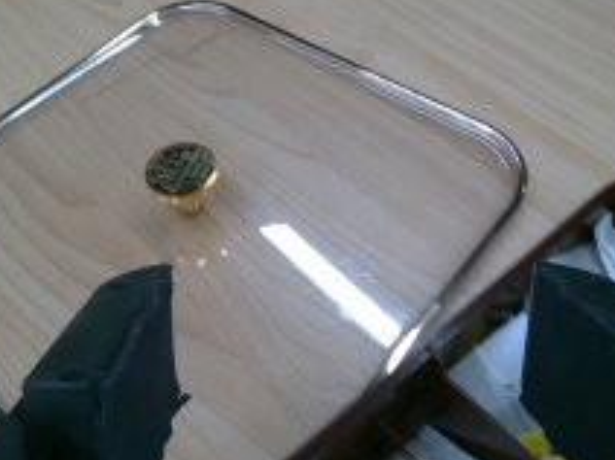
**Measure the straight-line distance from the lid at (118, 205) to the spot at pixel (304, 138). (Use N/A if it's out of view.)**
Approx. 3.9 inches

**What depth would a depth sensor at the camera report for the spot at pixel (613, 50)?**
Approx. 14.3 inches

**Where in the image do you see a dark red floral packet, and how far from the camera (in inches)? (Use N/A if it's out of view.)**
N/A

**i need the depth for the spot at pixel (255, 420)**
Approx. 9.5 inches

